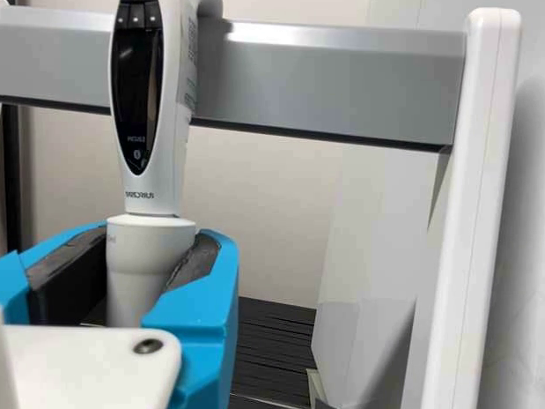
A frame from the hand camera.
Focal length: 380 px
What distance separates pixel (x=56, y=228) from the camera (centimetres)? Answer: 104.8 centimetres
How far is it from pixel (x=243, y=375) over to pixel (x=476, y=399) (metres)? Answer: 0.423 metres
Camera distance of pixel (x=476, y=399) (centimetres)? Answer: 15.1 centimetres
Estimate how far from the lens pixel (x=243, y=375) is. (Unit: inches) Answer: 20.7 inches
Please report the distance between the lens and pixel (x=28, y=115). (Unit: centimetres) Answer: 100.2 centimetres
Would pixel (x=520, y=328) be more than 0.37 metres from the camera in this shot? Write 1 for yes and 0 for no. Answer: 0
